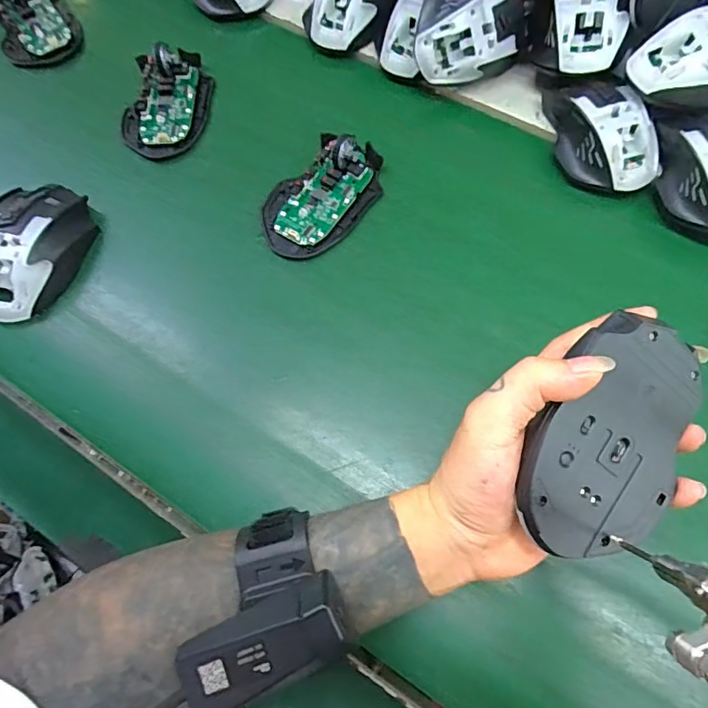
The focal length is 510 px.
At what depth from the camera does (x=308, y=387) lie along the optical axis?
36.6cm

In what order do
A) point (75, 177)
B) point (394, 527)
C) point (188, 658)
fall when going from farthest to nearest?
point (75, 177) → point (394, 527) → point (188, 658)

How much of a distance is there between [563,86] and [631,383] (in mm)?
296

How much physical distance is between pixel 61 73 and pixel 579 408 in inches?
22.03

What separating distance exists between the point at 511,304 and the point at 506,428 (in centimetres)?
18.7

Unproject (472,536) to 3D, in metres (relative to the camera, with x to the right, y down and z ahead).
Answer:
(0.055, 0.084, 0.229)

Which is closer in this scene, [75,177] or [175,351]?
[175,351]

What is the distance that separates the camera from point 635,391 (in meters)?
0.22

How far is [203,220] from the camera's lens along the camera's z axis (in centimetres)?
42.6

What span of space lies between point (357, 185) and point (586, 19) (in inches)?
8.65

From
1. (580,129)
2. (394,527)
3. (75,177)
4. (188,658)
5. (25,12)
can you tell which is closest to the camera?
(188,658)

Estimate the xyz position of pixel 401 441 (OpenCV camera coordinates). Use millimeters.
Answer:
(32, 60, 343)

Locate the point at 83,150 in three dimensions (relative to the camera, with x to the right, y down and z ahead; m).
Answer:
(-0.233, -0.175, 0.458)

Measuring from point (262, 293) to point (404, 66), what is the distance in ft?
0.79

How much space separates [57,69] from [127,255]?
23.4 centimetres

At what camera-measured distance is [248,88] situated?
482 millimetres

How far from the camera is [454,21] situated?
396 millimetres

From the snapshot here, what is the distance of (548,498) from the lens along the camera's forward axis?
21.4 cm

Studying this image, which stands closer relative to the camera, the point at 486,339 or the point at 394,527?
the point at 394,527

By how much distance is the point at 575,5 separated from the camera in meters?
0.40

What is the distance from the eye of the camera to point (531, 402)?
20.9 centimetres

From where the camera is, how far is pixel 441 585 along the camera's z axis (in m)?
0.24

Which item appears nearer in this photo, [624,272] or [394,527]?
[394,527]
